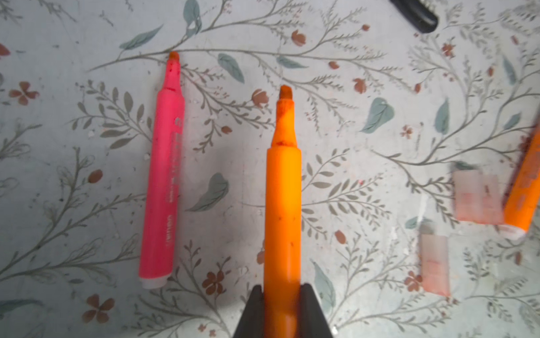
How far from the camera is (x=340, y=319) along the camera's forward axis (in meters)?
0.14

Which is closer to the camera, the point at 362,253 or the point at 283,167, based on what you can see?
the point at 283,167

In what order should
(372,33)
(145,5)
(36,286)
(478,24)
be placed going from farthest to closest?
(478,24)
(372,33)
(145,5)
(36,286)

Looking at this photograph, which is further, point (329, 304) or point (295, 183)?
point (329, 304)

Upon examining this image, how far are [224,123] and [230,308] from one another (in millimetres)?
104

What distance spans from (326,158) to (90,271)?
148 mm

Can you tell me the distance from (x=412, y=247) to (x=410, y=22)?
0.556 ft

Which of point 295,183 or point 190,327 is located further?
point 190,327

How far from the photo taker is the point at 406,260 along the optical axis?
0.15 meters

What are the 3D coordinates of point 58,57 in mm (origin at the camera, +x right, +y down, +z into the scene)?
(-120, -59, 134)

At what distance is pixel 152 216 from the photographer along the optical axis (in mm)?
119

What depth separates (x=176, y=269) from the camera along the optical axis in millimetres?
129

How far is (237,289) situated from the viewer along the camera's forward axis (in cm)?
13.3

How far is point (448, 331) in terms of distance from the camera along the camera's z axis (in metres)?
0.15

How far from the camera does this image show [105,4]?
142 millimetres

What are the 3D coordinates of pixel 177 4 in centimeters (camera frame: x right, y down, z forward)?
(-6.0, -10.0, 15.0)

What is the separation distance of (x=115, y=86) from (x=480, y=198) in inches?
10.10

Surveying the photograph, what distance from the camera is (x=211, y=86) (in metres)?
0.15

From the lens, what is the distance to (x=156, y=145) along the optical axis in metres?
0.12

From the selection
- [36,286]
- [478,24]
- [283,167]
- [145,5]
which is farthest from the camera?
[478,24]

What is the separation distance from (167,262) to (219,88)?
10.0cm

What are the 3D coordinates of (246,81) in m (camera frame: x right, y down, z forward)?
(-0.015, -0.055, 0.151)

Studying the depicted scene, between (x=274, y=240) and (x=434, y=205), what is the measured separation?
14.5cm
